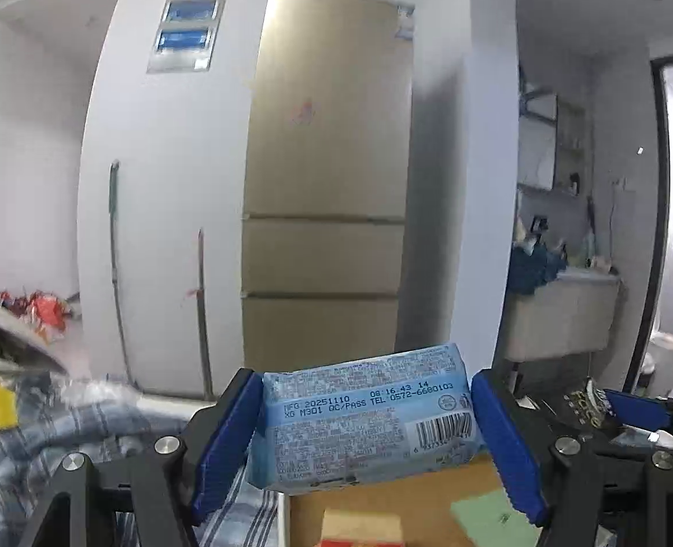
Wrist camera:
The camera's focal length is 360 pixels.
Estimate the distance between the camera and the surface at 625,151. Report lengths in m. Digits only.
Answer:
1.52
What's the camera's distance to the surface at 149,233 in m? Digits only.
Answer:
1.49
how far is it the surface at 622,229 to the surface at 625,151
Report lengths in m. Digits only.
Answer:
0.49
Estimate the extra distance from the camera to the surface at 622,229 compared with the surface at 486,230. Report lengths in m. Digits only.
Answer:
0.30
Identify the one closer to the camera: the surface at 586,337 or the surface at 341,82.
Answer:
surface at 341,82
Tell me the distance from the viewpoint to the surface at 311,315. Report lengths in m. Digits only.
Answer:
1.16
